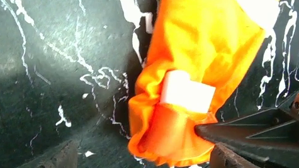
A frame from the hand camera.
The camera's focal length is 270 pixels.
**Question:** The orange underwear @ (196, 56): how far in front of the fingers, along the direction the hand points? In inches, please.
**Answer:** Approximately 2.5 inches.

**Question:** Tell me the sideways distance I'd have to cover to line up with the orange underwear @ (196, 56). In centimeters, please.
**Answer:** Probably 3.5 centimeters right.

